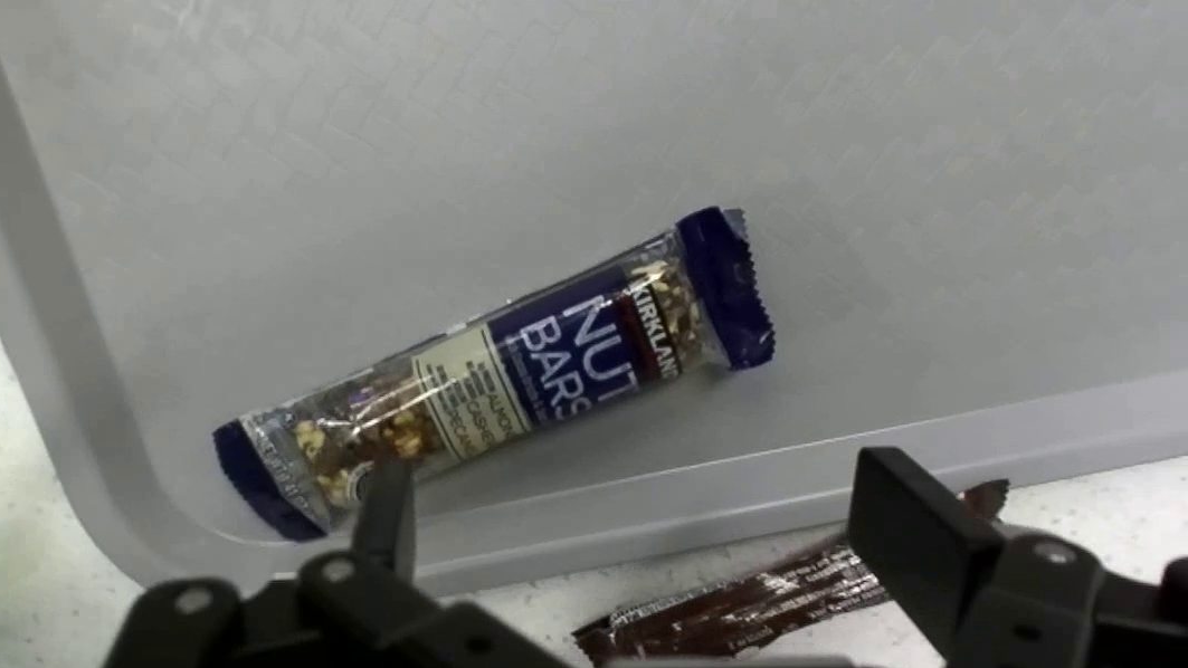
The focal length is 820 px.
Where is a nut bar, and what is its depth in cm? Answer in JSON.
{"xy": [654, 316], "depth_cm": 22.0}
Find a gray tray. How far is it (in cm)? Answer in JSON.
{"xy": [325, 169], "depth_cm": 22.1}
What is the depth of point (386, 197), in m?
0.224
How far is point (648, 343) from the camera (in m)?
0.222
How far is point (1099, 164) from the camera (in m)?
0.228
